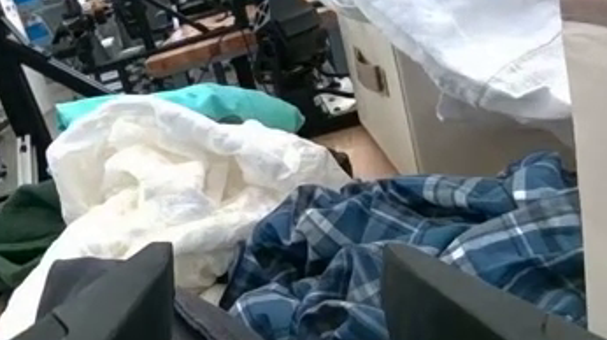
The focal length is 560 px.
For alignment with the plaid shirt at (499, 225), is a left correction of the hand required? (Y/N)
N
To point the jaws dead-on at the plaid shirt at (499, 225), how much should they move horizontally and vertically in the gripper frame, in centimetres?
Move 11.9 centimetres right and 5.6 centimetres down.
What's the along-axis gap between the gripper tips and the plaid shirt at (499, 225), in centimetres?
I'd say 14.4 centimetres.
